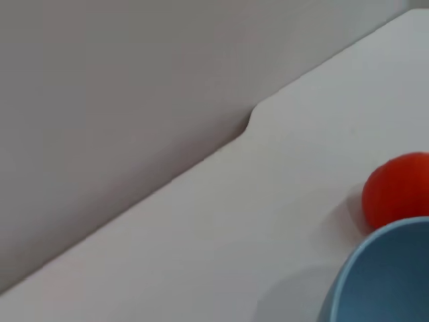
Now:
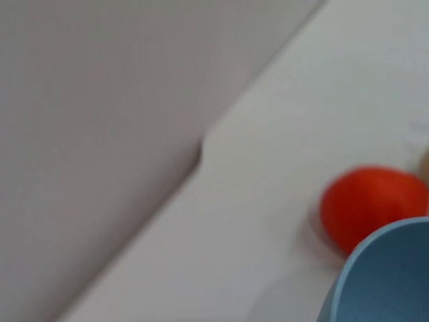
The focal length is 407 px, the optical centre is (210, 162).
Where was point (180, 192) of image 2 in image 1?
[221, 152]
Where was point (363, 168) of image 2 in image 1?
[422, 154]
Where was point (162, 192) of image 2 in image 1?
[202, 152]
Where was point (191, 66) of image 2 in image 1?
[263, 31]
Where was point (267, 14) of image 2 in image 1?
[344, 12]
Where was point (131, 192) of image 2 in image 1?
[175, 138]
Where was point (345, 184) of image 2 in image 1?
[400, 165]
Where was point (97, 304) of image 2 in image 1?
[119, 228]
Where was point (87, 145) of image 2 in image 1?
[151, 68]
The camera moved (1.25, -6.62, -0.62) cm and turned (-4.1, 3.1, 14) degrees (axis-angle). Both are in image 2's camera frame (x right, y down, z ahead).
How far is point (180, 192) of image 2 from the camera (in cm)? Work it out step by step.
In image 1: (221, 152)
Lens distortion: small
With the camera's turn undone = (221, 152) rotated by (4.1, -3.1, -14) degrees = (193, 123)
Parallax in y = 123 - 192 = -69 px
Pixels from centre = 123 - 162 = -39 px
Depth = (focal length × move down - pixels from centre × move ahead) / parallax = (407 × (-6.62) - (-39) × (-0.62)) / (-69) = (-2694.34 - 24.18) / (-69) = -2718.52 / (-69) = 39.4 cm
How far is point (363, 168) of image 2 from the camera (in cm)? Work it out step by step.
In image 1: (422, 154)
Lens distortion: small
With the camera's turn undone = (422, 154) rotated by (4.1, -3.1, -14) degrees = (385, 78)
Parallax in y = 78 - 168 = -90 px
Pixels from centre = 78 - 162 = -84 px
Depth = (focal length × move down - pixels from centre × move ahead) / parallax = (407 × (-6.62) - (-84) × (-0.62)) / (-90) = (-2694.34 - 52.08) / (-90) = -2746.42 / (-90) = 30.5 cm
